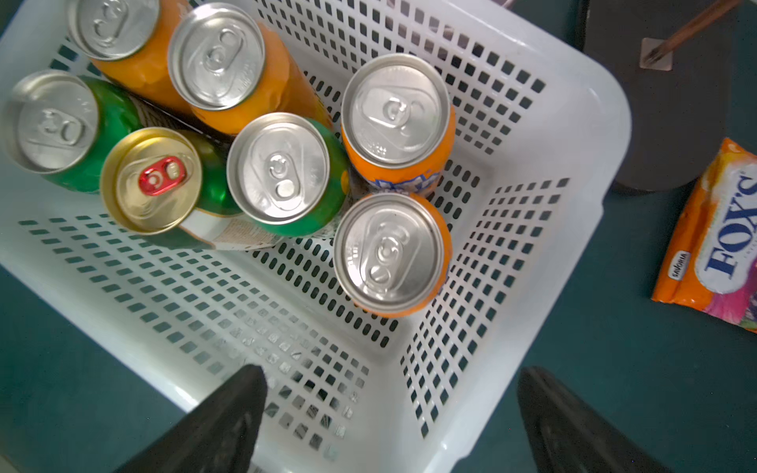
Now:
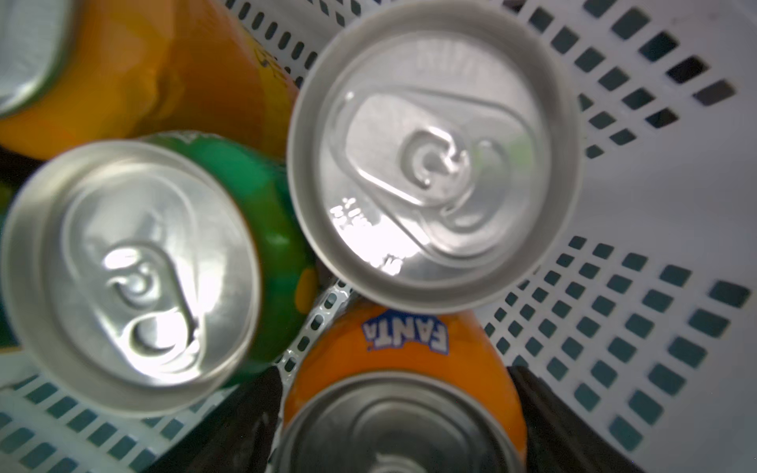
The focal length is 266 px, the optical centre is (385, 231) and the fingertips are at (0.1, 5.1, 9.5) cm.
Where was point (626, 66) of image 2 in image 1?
[499, 78]
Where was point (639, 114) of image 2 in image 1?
[515, 102]
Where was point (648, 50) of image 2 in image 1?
[505, 69]
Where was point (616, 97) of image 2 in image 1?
[502, 95]
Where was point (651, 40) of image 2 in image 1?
[503, 65]
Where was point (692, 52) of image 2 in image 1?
[520, 68]
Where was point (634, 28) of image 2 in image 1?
[495, 60]
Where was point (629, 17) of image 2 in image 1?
[491, 55]
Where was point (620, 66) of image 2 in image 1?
[497, 78]
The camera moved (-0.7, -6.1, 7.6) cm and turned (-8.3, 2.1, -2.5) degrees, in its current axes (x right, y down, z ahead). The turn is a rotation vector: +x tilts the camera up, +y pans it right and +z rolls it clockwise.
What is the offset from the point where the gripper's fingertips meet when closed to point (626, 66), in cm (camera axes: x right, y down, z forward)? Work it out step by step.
Same point in image 1: (499, 78)
Lens distortion: small
Without the rotation = (499, 78) rotated by (8.3, -2.1, 2.5) degrees = (506, 30)
Disparity in x = 506 - 626 = -120 px
Pixels from centre = 506 - 385 = 121 px
Depth = (focal length * move right - pixels from centre * move ahead) / disparity = (266 * (-0.7) - 121 * 7.6) / (-120) = (-186.2 - 919.6) / (-120) = -1105.8 / (-120) = 9.2 cm
Right of the camera ~ 8.4 cm
Down from the camera ~ -5.4 cm
From the fingertips = (right, down, depth) - fingertips = (8.4, -5.4, 9.2) - (0.1, 5.1, 9.5) = (8.3, -10.5, -0.3) cm
Between the fingers? no
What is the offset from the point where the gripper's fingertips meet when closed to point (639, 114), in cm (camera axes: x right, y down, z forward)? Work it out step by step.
Same point in image 1: (515, 102)
Lens distortion: small
Without the rotation = (515, 102) rotated by (8.3, -2.1, 2.5) degrees = (520, 60)
Disparity in x = 520 - 639 = -119 px
Pixels from centre = 520 - 385 = 135 px
Depth = (focal length * move right - pixels from centre * move ahead) / disparity = (266 * (-0.7) - 135 * 7.6) / (-119) = (-186.2 - 1026) / (-119) = -1212.2 / (-119) = 10.2 cm
Right of the camera ~ 9.8 cm
Down from the camera ~ -4.2 cm
From the fingertips = (right, down, depth) - fingertips = (9.8, -4.2, 10.2) - (0.1, 5.1, 9.5) = (9.7, -9.3, 0.7) cm
Between the fingers? no
